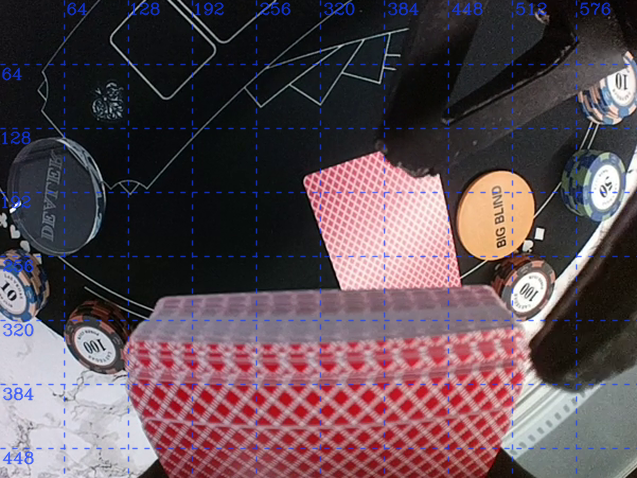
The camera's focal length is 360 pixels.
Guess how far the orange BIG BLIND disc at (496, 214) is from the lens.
Approximately 170 millimeters
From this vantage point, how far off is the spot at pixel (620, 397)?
Approximately 263 millimeters
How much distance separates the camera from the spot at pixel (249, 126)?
Approximately 151 millimeters
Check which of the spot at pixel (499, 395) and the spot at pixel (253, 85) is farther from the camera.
The spot at pixel (253, 85)
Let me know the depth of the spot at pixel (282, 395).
Approximately 46 millimeters
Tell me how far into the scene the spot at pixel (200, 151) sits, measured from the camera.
Approximately 152 millimeters
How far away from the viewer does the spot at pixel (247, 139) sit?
Approximately 152 millimeters
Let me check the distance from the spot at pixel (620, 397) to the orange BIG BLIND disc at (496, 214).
Approximately 311 millimeters
